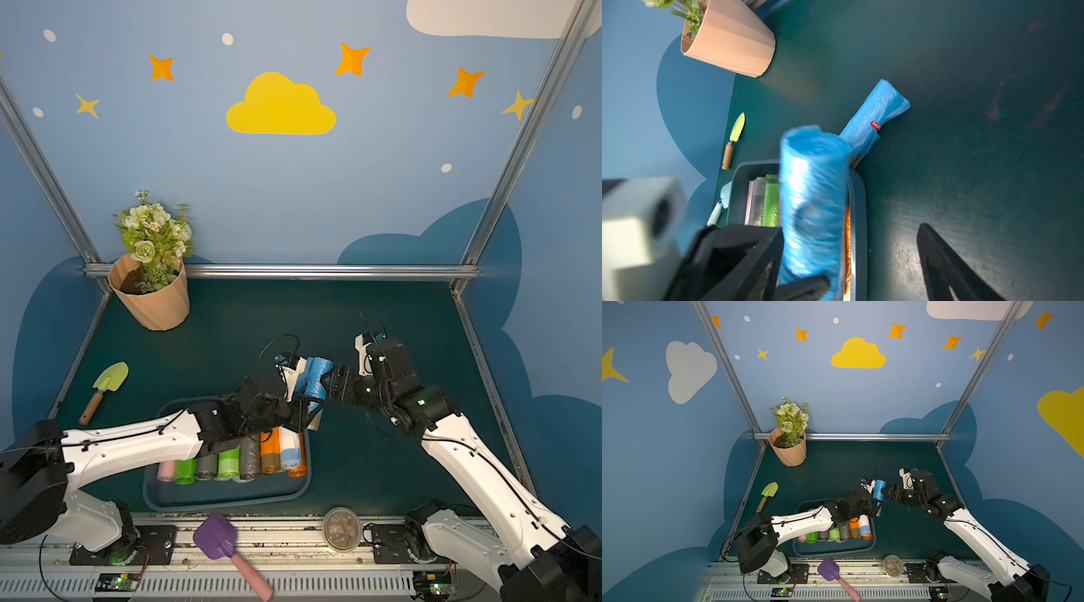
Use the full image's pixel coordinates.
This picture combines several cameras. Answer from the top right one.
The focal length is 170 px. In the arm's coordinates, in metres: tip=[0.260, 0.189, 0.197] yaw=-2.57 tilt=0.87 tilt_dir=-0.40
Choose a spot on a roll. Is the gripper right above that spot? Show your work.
Roll: pixel (813, 199)
Going straight down, the gripper lands at: (918, 207)
Gap right in the picture ≈ -0.027 m
Gap up in the picture ≈ 0.021 m
Picture right, in the arm's axes = (cos(yaw), sin(yaw)) = (cos(-2.57), sin(-2.57)) = (-0.841, -0.541)
Picture up, in the arm's axes = (-sin(yaw), cos(yaw)) = (0.541, -0.841)
Move = gap right × picture right + gap up × picture up = -0.027 × (-0.841, -0.541) + 0.021 × (0.541, -0.841) = (0.034, -0.003) m
Goal = tip + move = (0.260, 0.189) + (0.034, -0.003) = (0.294, 0.186) m
Distance to move = √(0.034² + (-0.003)²) = 0.034 m
Lined up (within 0.02 m)? 0.034 ≥ 0.02, so no
